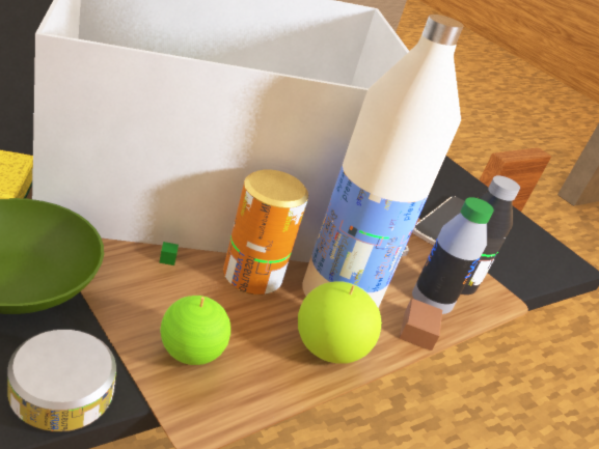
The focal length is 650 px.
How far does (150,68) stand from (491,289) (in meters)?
0.486

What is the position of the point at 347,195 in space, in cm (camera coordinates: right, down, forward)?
(4.6, -2.8, 63.0)

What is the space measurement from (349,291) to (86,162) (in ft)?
0.963

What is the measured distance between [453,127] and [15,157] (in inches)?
19.17

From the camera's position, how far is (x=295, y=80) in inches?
24.66

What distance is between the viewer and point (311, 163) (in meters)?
0.684

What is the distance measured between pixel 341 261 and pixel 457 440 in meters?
1.071

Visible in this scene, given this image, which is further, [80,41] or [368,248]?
[368,248]

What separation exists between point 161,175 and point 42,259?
14.9 cm

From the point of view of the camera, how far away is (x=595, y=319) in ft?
6.973

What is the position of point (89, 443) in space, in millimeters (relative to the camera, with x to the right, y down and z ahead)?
(-172, 180, 518)

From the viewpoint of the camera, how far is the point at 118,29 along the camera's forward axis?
0.863 metres

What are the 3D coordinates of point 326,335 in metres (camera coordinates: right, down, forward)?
(0.025, 0.102, 0.597)

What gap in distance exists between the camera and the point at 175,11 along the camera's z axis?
86.1cm

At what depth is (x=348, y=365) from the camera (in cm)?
64.1

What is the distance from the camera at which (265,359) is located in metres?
0.619

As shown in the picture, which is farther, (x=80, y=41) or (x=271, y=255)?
(x=271, y=255)

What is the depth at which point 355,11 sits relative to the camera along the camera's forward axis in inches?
35.38

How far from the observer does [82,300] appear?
620 millimetres

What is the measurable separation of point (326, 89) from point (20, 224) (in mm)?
344
